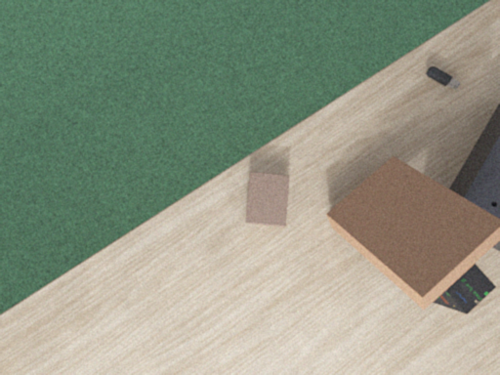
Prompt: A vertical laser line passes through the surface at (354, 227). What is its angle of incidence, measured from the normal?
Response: ~37 degrees.

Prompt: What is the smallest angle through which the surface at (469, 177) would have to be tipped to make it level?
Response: ~90 degrees.

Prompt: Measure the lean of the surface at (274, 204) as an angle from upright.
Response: ~90 degrees.

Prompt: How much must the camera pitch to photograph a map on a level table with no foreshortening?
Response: ~8 degrees.

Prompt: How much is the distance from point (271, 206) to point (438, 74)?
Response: ~33.4 cm.

